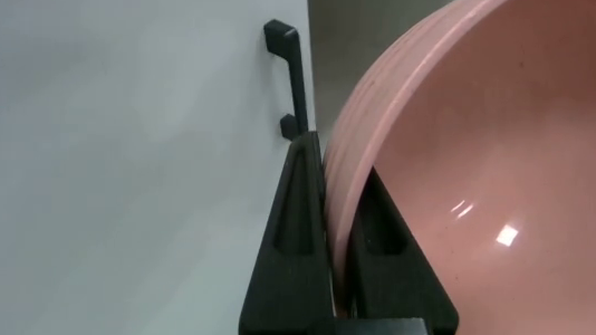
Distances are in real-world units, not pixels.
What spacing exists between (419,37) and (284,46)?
0.159m

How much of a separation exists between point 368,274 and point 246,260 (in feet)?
0.901

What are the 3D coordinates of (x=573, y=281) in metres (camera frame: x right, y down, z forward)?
(0.116, 0.048, 0.152)

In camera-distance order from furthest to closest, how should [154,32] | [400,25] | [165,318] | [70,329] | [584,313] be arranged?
[400,25], [165,318], [70,329], [154,32], [584,313]

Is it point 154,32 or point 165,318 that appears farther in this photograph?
point 165,318

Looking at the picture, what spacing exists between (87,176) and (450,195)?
0.177 metres

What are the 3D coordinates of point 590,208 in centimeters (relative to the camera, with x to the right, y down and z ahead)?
(12.4, 1.7, 15.3)

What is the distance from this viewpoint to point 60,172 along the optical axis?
176 millimetres

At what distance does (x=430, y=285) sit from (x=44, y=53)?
0.548 ft

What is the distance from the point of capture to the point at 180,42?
0.192 metres

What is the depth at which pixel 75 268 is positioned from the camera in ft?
0.672

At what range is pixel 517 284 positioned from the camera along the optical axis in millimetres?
156

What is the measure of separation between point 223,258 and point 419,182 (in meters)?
0.203

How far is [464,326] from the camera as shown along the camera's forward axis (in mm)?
149

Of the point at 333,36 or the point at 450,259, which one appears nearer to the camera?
the point at 450,259

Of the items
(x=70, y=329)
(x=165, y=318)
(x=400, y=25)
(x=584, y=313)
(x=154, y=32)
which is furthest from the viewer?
(x=400, y=25)

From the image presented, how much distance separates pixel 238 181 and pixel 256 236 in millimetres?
73

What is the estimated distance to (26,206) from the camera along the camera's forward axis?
6.72 inches

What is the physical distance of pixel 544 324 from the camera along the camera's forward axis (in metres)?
0.148

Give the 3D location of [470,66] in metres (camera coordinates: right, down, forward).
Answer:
(0.063, -0.037, 0.132)

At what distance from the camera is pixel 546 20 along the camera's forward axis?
4.74 inches

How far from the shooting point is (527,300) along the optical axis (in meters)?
0.153

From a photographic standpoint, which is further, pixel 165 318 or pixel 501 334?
pixel 165 318
